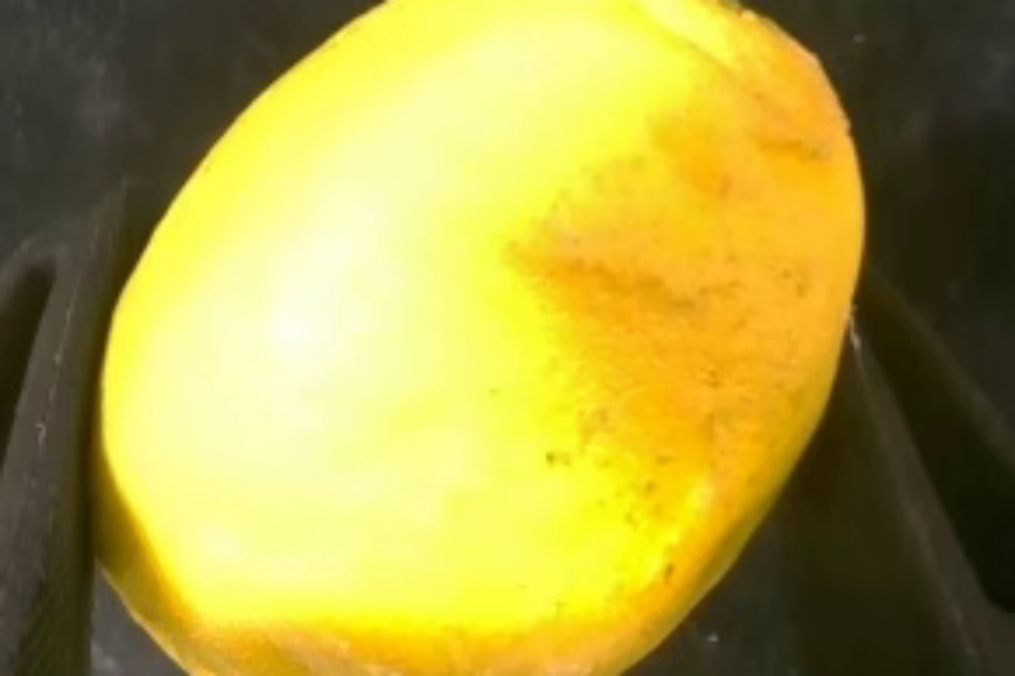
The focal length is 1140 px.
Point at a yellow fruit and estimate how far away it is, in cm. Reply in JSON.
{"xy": [470, 362], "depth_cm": 8.0}
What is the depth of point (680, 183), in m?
0.08
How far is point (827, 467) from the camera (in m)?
0.10
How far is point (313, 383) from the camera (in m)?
0.08
